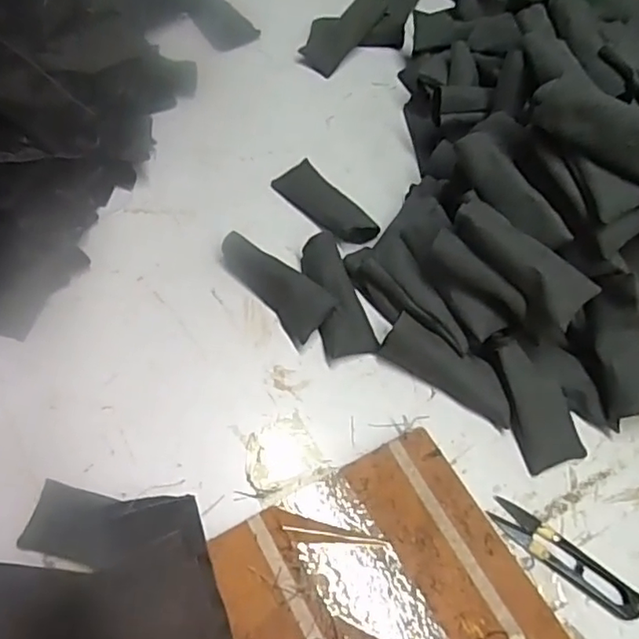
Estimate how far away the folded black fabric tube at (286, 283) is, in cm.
47.1
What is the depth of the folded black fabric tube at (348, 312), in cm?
46.9
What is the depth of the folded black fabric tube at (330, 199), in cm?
52.3
